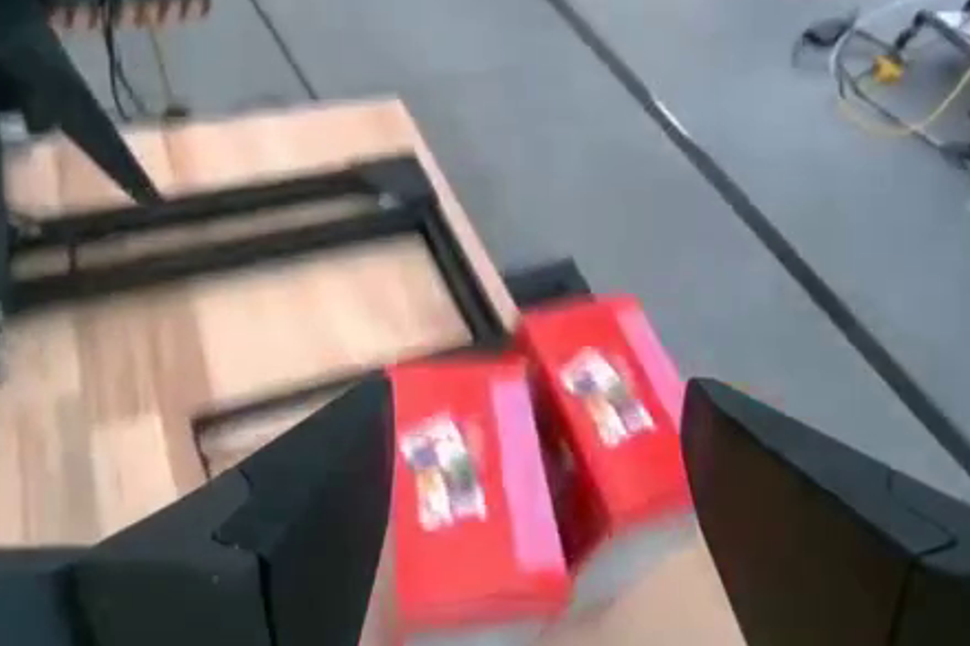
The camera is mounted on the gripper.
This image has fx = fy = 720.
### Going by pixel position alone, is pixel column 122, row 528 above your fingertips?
no

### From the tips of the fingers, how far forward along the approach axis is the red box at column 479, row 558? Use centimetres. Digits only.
5.0

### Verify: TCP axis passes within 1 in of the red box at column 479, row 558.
no

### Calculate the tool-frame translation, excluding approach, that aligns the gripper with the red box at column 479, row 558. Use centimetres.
left: 0.9, down: 7.3

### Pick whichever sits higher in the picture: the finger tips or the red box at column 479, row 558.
the finger tips

